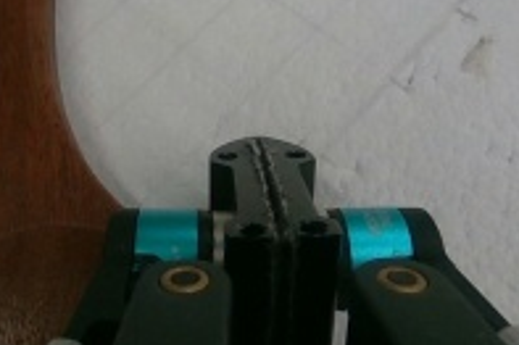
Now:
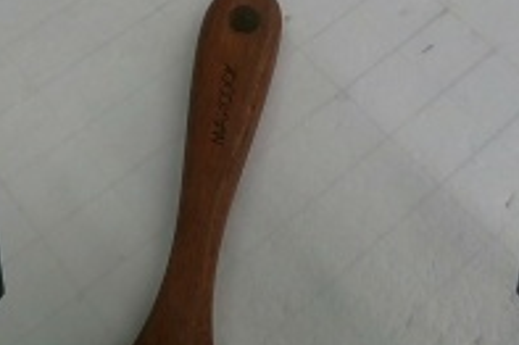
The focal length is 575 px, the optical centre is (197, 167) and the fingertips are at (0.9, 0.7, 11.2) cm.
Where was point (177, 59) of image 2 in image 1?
out of view
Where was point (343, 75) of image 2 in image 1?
out of view
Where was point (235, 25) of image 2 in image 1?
out of view
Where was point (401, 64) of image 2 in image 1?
out of view
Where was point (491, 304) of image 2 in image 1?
[316, 100]
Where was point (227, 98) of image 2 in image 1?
out of view
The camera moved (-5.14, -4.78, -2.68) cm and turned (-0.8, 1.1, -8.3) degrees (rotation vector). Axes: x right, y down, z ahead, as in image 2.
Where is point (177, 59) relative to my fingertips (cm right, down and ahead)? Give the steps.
Same point in image 1: out of view, so can't triangulate
Depth by eye ~ 17.7 cm
Right of the camera = (x - centre x) * depth / focal length = (177 - 197) * 17.7 / 575 = -0.6 cm
Down from the camera = (y - centre y) * depth / focal length = (59 - 167) * 17.7 / 575 = -3.3 cm
From the fingertips = (right, down, depth) - fingertips = (-0.6, -3.3, 17.7) - (0.9, 0.7, 11.2) = (-1.5, -4.0, 6.5) cm
Between the fingers? no
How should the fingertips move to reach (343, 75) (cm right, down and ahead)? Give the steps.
Same point in image 1: out of view, so can't triangulate
Depth by eye ~ 17.4 cm
Right of the camera = (x - centre x) * depth / focal length = (343 - 197) * 17.4 / 575 = 4.4 cm
Down from the camera = (y - centre y) * depth / focal length = (75 - 167) * 17.4 / 575 = -2.8 cm
From the fingertips = (right, down, depth) - fingertips = (4.4, -2.8, 17.4) - (0.9, 0.7, 11.2) = (3.5, -3.5, 6.2) cm
Between the fingers? no
